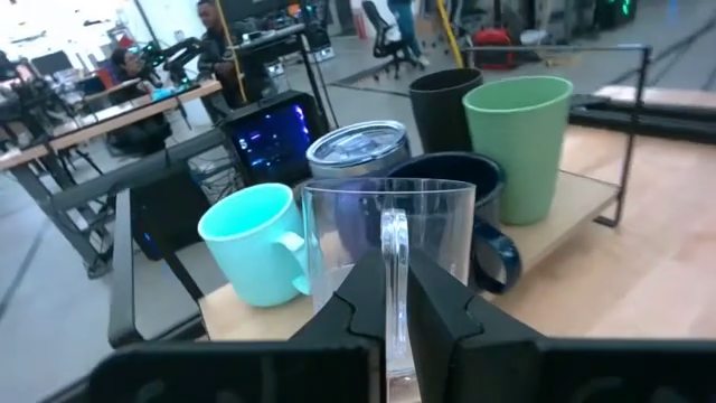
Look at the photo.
Question: Compute the norm of the vector from the dark tumbler at (444,103) to the cyan mug at (256,258). Tell me briefly.
Answer: About 22.0 cm apart.

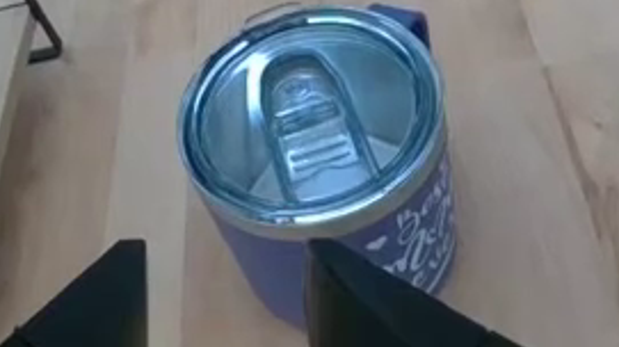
Question: Compute the norm of the vector from the point at (199,151) to the point at (263,51). Tell me briefly.
Answer: About 5.1 cm apart.

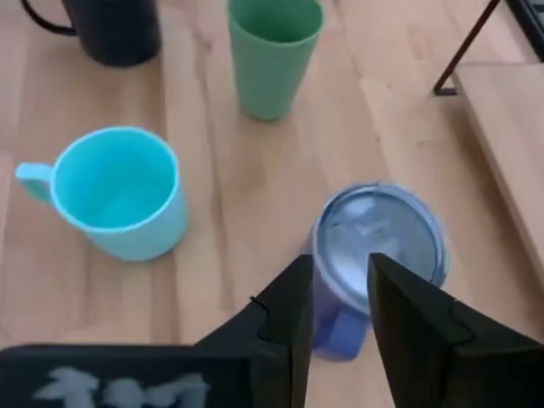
Question: Compute the norm of the vector from the point at (354,389) to the green cup at (271,51). Tell me briefly.
Answer: About 29.4 cm apart.

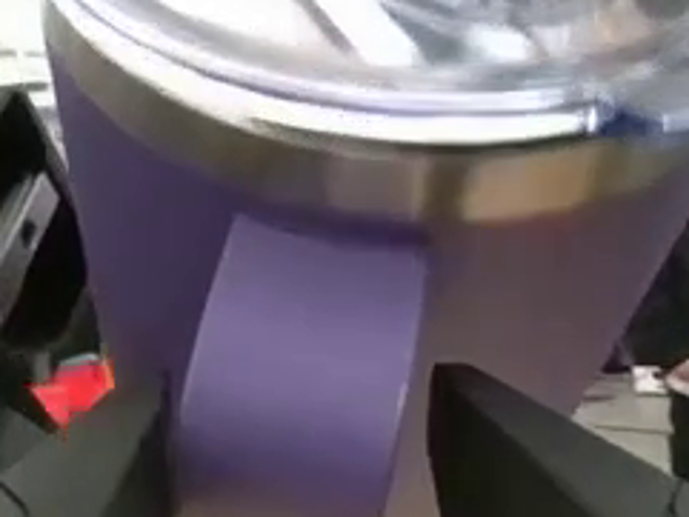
Question: Compute the norm of the vector from the point at (415,44) to the point at (516,4). Tell me briefly.
Answer: About 1.5 cm apart.

